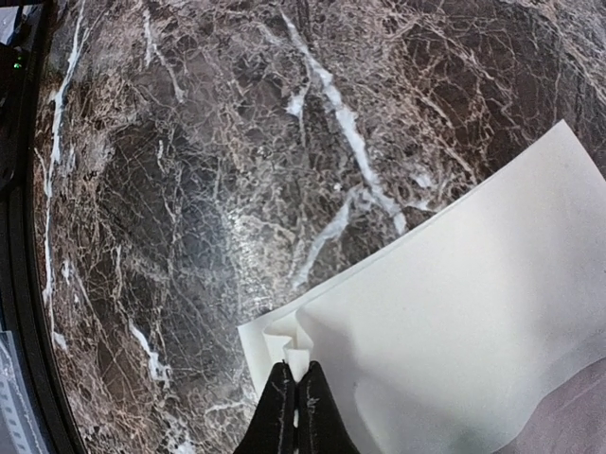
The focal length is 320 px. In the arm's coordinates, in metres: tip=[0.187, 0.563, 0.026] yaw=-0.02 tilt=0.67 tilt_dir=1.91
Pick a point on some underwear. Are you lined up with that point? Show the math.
Underwear: pixel (473, 313)
Going straight down, the gripper lands at: (295, 391)
Error right in the picture ≈ 0.057 m
Error up in the picture ≈ 0.023 m
Picture right, in the arm's axes = (cos(yaw), sin(yaw)) = (cos(-0.02), sin(-0.02)) = (1.000, -0.020)
Picture up, in the arm's axes = (-sin(yaw), cos(yaw)) = (0.020, 1.000)
Move = error right × picture right + error up × picture up = 0.057 × (1.000, -0.020) + 0.023 × (0.020, 1.000) = (0.057, 0.022) m
Goal = tip + move = (0.187, 0.563) + (0.057, 0.022) = (0.244, 0.585) m
Distance to move = √(0.057² + 0.022²) = 0.061 m
Lined up (within 0.02 m)? 0.061 ≥ 0.02, so no
